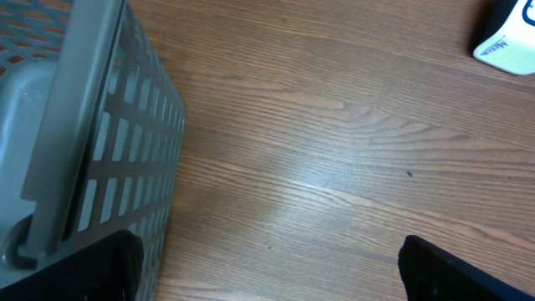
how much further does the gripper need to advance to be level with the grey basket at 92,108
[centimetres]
I'd say 3 cm.
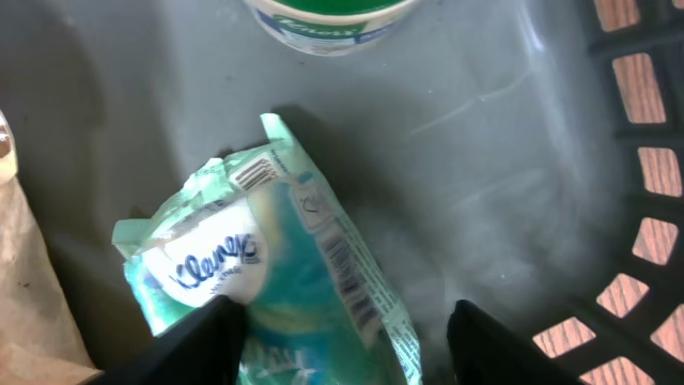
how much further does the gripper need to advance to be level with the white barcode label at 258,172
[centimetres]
I'd say 3 cm.
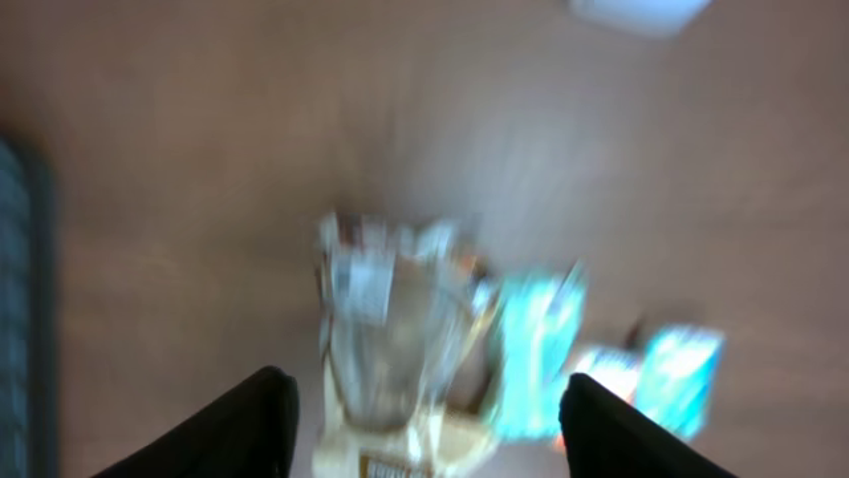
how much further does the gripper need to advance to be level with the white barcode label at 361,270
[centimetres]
I'd say 20 cm.
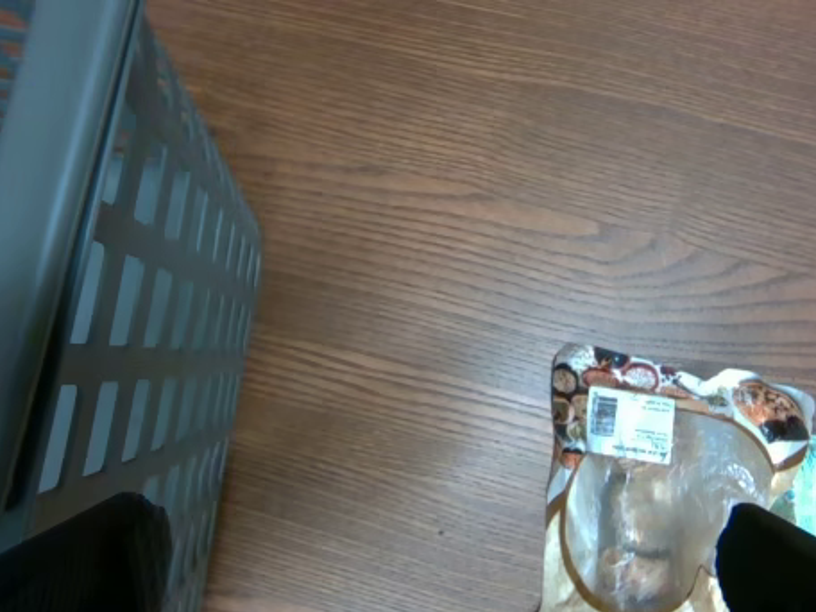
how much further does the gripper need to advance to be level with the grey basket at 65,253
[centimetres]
I'd say 3 cm.
